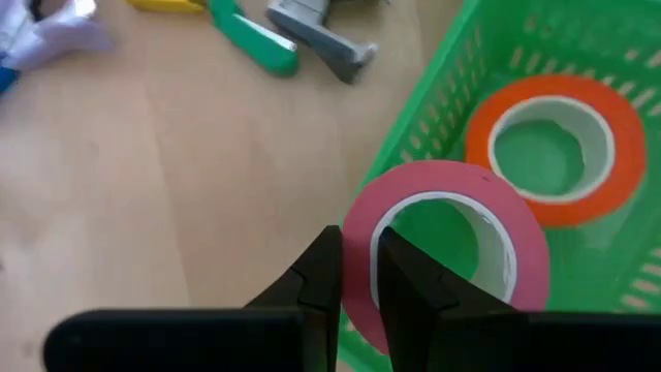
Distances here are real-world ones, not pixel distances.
The distance of the point at (274, 163) from the point at (575, 244) is about 15.5 cm.
The distance of the point at (229, 43) from the point at (23, 17) is about 9.4 cm.
The distance of the point at (84, 330) from the point at (293, 279) is about 4.0 cm.
The range from the camera to the point at (293, 279) is 7.0 cm.
The depth of the point at (23, 17) is 15.5 cm.
The camera sees the point at (575, 244) at a depth of 16.4 cm.
In this photo, of the point at (84, 330) and the point at (507, 47), the more distant one is the point at (507, 47).
